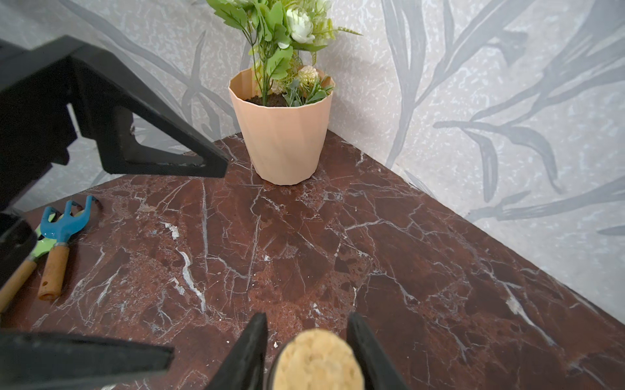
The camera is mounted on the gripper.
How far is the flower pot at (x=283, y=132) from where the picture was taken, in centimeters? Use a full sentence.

The estimated depth of the flower pot at (x=283, y=132) from the camera is 38.0 cm.

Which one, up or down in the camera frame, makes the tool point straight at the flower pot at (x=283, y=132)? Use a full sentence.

In the camera picture, the vertical way to aim at the flower pot at (x=283, y=132) is up.

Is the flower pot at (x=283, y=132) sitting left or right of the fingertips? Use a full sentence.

Horizontally, the flower pot at (x=283, y=132) is offset from the gripper to the left.

